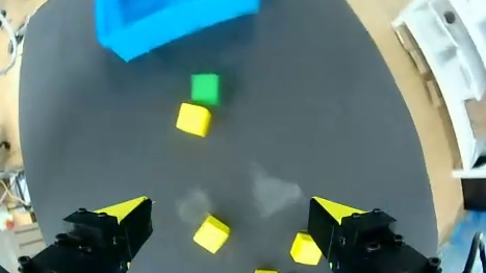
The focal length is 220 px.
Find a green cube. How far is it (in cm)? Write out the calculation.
Pixel: (204, 83)
Edges: (205, 74), (205, 103)
Span in the image = 103 - 74 = 29 px
True span ≈ 3.5 cm
Depth = focal length · true span / span in the image = 220 · 3.5 / 29 = 26.6 cm
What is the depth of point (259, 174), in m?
0.260
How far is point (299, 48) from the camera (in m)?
0.287
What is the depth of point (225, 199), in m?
0.256
